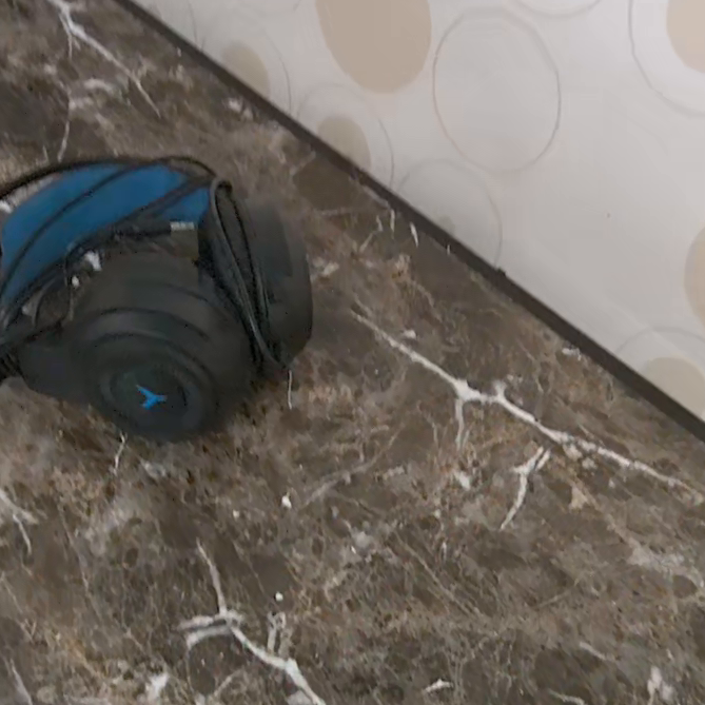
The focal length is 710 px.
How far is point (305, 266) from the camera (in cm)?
41.2
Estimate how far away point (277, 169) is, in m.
0.565
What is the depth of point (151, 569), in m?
0.400
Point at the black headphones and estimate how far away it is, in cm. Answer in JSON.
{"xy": [137, 289], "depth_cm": 36.5}
